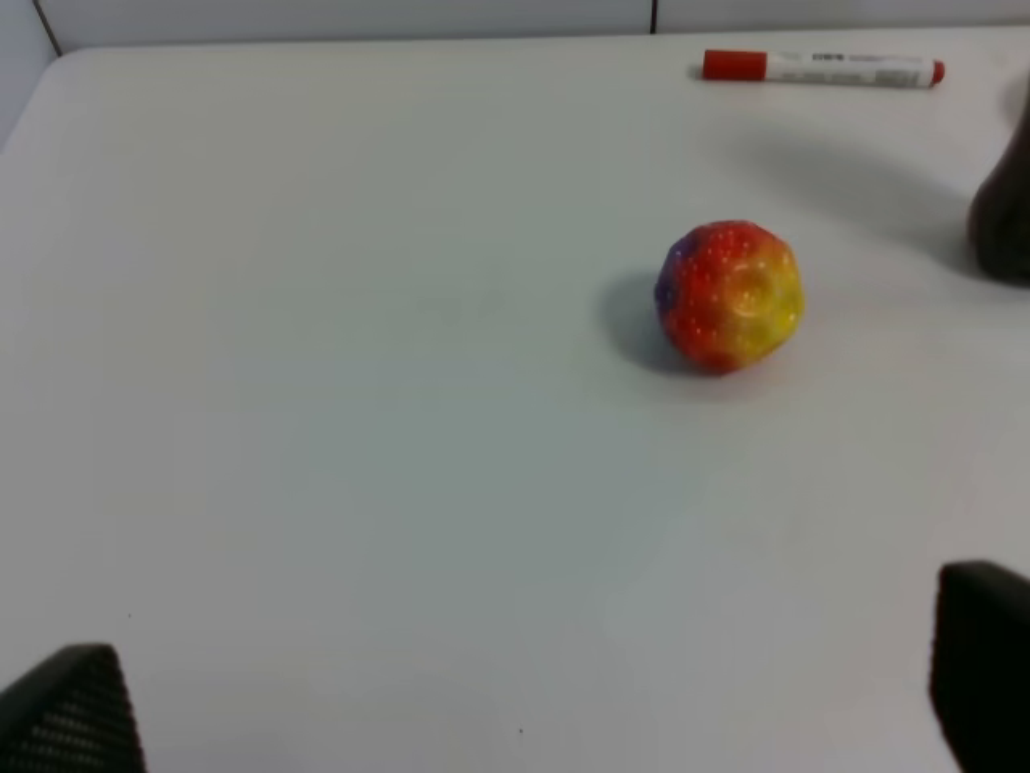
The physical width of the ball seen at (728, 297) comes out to 6.3 cm.
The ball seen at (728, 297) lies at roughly 42.7 cm from the camera.
